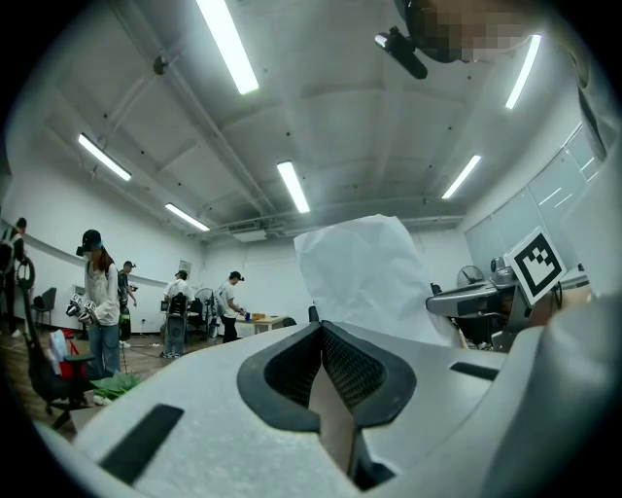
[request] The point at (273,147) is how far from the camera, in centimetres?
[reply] 224.8 centimetres.
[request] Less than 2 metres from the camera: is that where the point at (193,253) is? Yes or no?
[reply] No.
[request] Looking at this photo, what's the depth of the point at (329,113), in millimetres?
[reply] 1784 millimetres.
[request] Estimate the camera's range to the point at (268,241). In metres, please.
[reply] 4.072 metres.
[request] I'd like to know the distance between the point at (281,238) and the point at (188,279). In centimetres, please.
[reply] 315.7 centimetres.
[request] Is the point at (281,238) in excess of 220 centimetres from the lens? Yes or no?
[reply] Yes.
